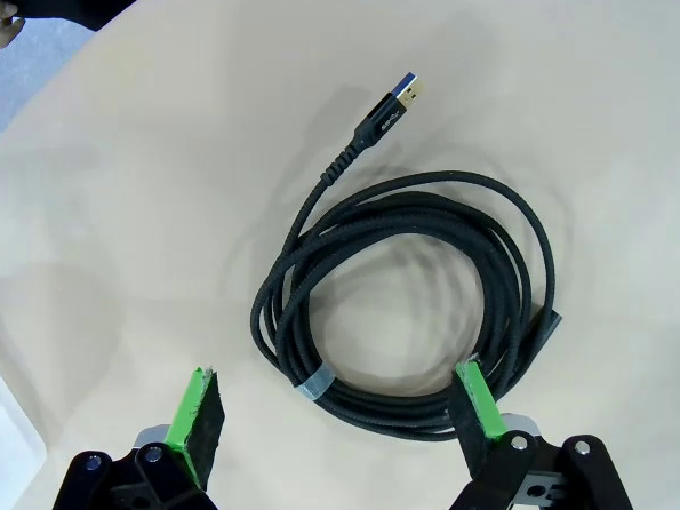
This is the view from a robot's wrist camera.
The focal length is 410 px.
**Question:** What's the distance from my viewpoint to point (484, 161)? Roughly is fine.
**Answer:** Roughly 0.19 metres

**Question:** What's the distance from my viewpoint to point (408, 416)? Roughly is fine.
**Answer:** Roughly 0.20 metres

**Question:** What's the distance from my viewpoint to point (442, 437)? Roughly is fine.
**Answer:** Roughly 0.20 metres

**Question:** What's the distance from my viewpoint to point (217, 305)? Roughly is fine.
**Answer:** Roughly 0.21 metres

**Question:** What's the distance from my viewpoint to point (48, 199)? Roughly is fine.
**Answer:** Roughly 0.20 metres

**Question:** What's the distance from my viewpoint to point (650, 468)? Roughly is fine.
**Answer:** Roughly 0.21 metres

